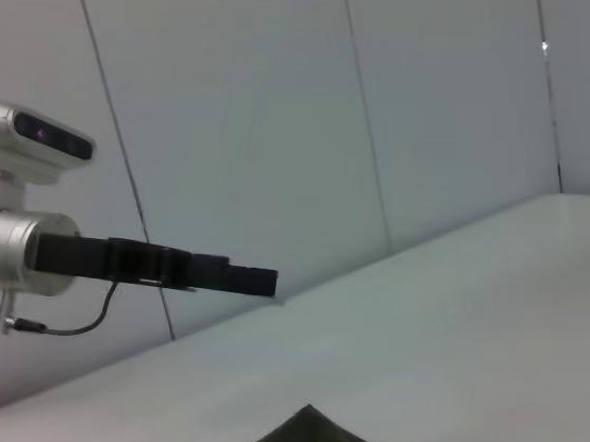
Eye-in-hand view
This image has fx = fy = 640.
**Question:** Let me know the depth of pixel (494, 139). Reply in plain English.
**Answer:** Somewhere near 111.6 cm.

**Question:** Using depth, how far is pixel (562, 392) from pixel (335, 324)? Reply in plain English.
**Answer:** Somewhere around 31.5 cm.

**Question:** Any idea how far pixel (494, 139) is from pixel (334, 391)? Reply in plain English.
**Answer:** About 63.7 cm apart.

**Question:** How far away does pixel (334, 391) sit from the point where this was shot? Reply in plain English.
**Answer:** It's 65.0 cm away.

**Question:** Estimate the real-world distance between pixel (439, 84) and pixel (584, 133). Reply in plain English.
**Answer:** I'd say 26.8 cm.

